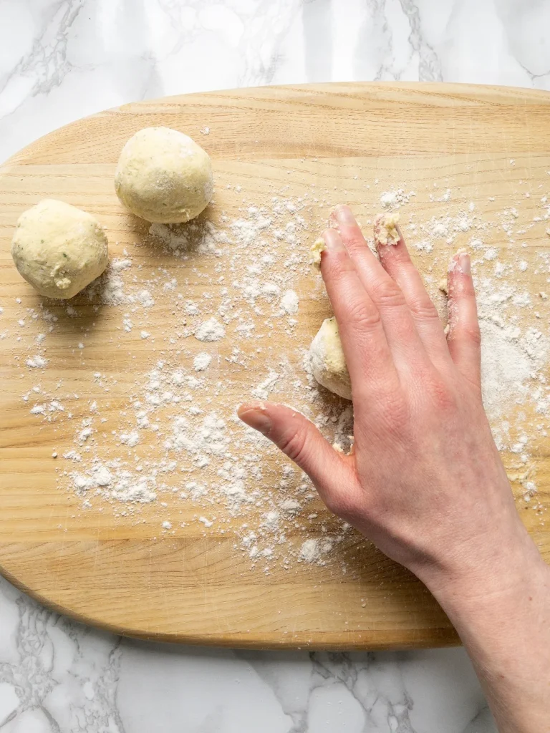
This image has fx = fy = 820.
Q: I need the width of the ball of dumpling dough at column 59, row 248.
A: 4.6 cm.
